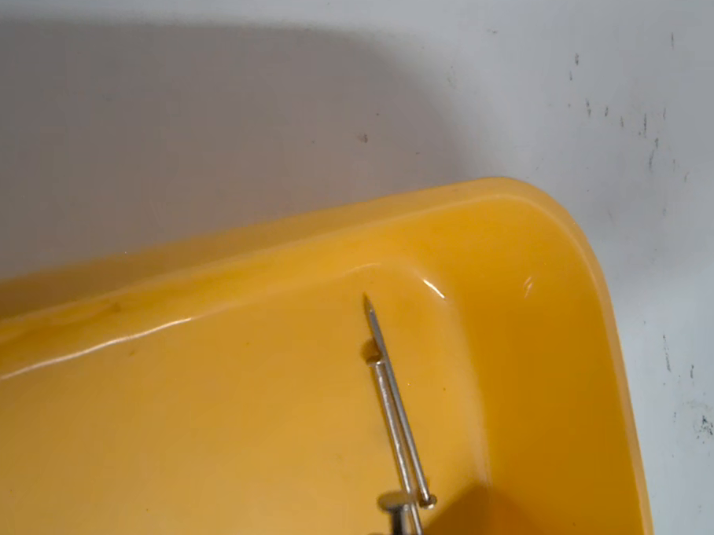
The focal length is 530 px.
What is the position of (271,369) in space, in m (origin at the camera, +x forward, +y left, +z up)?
(0.168, 0.025, -0.029)

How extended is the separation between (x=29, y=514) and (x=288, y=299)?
0.080 m

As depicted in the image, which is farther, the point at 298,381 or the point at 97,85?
the point at 298,381

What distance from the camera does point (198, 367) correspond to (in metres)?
0.156

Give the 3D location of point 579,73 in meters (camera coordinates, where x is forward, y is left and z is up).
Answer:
(0.274, -0.121, 0.098)

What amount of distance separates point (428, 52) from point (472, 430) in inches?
5.74

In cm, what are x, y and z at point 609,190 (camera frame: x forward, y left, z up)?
(28.4, -14.2, 4.1)

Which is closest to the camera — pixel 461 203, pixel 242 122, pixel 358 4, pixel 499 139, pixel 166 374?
pixel 461 203

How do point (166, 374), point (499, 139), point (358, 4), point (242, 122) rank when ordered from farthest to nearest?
1. point (499, 139)
2. point (358, 4)
3. point (242, 122)
4. point (166, 374)

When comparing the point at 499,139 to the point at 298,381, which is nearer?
the point at 298,381

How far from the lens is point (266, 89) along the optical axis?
0.579 ft

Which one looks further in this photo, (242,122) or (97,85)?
(242,122)

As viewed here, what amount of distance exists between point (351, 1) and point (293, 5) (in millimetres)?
25

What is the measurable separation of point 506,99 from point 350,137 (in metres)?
0.091

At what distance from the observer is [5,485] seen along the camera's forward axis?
0.132 m

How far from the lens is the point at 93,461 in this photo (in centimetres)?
14.2

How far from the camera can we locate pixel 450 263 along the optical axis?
0.625 feet

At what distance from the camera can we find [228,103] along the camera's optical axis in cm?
16.9

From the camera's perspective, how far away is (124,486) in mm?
145

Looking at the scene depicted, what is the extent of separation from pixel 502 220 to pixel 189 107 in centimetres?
9.8

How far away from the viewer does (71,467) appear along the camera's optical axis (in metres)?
0.139

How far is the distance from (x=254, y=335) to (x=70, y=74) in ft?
0.270

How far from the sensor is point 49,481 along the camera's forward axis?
13.6 centimetres
